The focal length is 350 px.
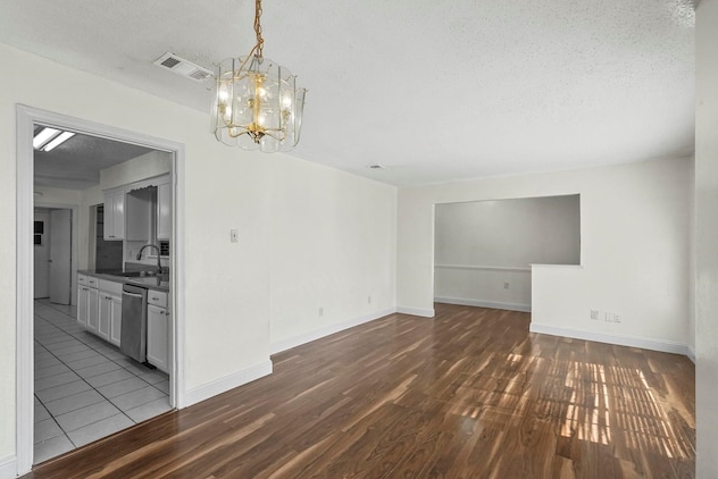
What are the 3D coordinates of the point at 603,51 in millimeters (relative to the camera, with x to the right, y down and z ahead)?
(1403, -1078, 2006)

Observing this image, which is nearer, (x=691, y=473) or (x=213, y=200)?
(x=691, y=473)

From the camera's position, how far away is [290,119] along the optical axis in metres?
1.61

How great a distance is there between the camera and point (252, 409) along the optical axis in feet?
9.32

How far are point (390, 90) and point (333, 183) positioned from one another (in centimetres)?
280

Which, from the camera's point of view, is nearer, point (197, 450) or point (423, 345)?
point (197, 450)

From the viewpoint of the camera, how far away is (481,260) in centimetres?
764

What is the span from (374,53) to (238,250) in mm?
2117

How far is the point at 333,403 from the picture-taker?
9.69 feet

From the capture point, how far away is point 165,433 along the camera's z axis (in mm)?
2482

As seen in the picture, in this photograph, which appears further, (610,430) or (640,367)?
(640,367)

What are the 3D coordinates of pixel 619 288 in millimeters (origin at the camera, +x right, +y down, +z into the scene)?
(3549, 672, 4758)

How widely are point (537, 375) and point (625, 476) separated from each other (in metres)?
1.62

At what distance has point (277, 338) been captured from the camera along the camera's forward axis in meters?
4.34

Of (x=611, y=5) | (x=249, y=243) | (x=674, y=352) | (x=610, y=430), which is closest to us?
(x=611, y=5)

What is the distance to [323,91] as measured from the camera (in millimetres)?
2582

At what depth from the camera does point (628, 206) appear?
4.70 meters

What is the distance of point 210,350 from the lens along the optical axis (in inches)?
120

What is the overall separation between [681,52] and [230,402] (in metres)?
3.94

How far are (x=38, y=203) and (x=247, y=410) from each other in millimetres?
6779

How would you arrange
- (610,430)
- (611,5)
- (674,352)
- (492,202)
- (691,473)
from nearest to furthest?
1. (611,5)
2. (691,473)
3. (610,430)
4. (674,352)
5. (492,202)

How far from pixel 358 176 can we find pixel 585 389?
13.4 feet

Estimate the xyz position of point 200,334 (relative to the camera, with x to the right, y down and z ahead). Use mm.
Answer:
(-1350, 807, 2975)
